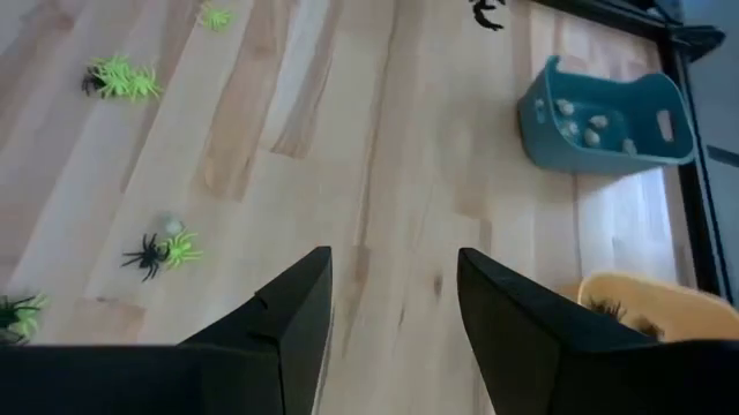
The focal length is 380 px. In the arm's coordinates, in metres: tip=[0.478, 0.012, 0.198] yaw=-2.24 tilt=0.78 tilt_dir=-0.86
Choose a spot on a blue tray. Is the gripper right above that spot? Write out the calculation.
Blue tray: pixel (606, 113)
Where the gripper would land: (333, 327)
Gap right in the image ≈ 0.292 m
Gap up in the image ≈ 0.232 m
Image right, in the arm's axes = (cos(yaw), sin(yaw)) = (cos(-2.24), sin(-2.24)) = (-0.620, -0.784)
Image up, in the arm's axes = (-sin(yaw), cos(yaw)) = (0.784, -0.620)
Move = gap right × image right + gap up × image up = 0.292 × (-0.620, -0.784) + 0.232 × (0.784, -0.620) = (0.001, -0.373) m
New position = tip + move = (0.478, 0.012) + (0.001, -0.373) = (0.479, -0.361) m
Length of the move = √(0.001² + (-0.373)²) = 0.373 m
Lined up (within 0.02 m)? 0.373 ≥ 0.02, so no
